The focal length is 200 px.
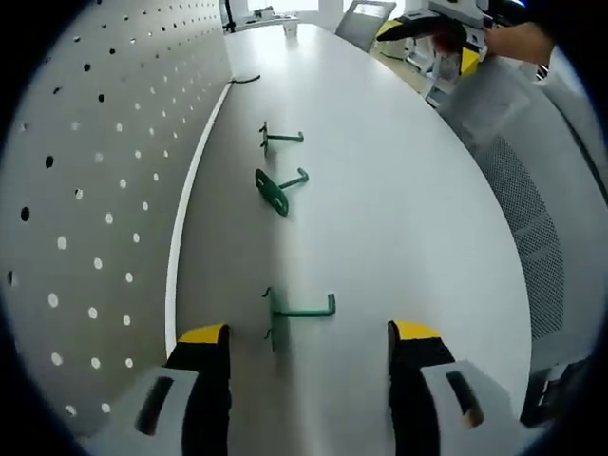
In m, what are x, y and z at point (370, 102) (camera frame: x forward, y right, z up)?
(0.240, 0.093, 0.191)

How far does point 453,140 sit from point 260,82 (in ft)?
1.084

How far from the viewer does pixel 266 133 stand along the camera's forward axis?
0.597 feet

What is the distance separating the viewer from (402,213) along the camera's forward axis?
156mm

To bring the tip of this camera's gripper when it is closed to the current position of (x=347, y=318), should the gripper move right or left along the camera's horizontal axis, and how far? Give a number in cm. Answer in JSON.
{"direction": "right", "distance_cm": 2.9}

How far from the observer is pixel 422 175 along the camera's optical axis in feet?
0.579

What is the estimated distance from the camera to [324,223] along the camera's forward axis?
0.500 ft

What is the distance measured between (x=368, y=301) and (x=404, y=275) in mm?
34

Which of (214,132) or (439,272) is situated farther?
(214,132)

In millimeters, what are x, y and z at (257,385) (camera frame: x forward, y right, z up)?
(101, -32, -100)

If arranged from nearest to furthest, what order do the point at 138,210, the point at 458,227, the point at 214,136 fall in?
the point at 138,210 → the point at 458,227 → the point at 214,136

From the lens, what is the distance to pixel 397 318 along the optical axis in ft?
0.395

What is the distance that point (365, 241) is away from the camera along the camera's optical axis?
0.145m

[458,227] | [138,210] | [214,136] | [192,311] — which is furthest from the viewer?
[214,136]

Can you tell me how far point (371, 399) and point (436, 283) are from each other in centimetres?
9.9

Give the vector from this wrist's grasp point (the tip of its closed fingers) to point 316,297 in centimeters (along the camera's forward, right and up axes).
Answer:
(0.4, 0.9, 0.7)

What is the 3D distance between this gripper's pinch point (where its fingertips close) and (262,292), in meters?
0.030

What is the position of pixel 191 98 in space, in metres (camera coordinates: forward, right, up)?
(0.156, -0.126, 0.146)

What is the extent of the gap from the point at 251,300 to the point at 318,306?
45mm

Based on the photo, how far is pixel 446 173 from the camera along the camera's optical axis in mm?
179

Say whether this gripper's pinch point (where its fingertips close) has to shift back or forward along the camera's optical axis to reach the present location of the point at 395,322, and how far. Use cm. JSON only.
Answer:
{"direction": "back", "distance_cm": 2.6}

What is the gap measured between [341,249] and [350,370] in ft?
0.281

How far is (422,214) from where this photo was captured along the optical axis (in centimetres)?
15.6

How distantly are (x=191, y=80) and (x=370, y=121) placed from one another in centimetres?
21.9

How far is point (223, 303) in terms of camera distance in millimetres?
126

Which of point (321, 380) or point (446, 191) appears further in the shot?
point (446, 191)
